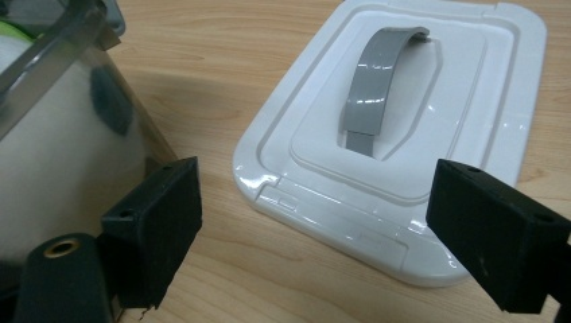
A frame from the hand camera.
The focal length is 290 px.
From the lens, point (484, 54) is about 225 mm away.
The distance between the lens and the lid at pixel (404, 135) is 193 mm.
Of point (89, 80) and point (563, 96), the one nearer the lens is point (89, 80).
Judging by eye, the bin wall at pixel (61, 155) is 130 mm from the camera.
